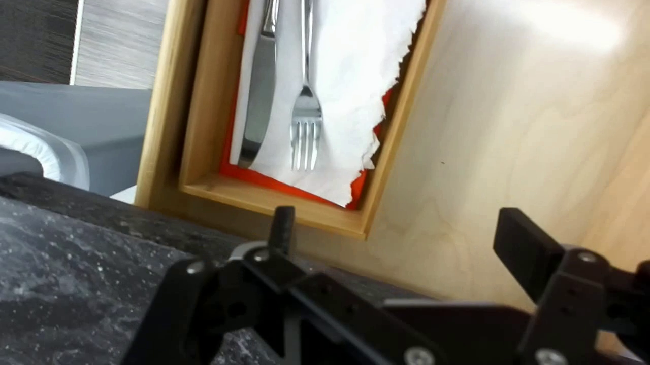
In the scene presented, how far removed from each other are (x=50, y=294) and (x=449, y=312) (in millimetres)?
229

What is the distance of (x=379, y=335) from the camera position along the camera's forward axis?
74mm

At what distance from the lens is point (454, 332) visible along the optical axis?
0.09 meters

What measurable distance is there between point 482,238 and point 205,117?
0.27 m

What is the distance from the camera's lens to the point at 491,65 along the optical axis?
31.0 cm

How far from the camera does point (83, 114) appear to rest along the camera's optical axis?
55.6 cm

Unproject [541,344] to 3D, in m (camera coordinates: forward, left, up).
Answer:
(0.072, -0.042, -0.031)

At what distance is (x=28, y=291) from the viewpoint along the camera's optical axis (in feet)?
0.71

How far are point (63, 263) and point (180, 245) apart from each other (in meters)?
0.07

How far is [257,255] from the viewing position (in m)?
0.11

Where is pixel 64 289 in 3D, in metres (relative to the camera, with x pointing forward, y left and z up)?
(0.214, 0.151, -0.061)

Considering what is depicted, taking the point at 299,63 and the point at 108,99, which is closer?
the point at 299,63

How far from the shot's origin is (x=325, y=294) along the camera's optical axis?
0.296 feet

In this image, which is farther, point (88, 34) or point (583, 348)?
point (88, 34)

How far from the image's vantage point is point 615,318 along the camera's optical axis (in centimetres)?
11.4

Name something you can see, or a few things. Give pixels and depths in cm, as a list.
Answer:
- fork (306, 108): 31.5 cm
- drawer (482, 126): 32.1 cm
- knife (259, 91): 31.5 cm

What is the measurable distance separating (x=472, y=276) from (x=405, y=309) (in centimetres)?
29.0

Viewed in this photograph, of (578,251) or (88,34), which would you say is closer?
(578,251)
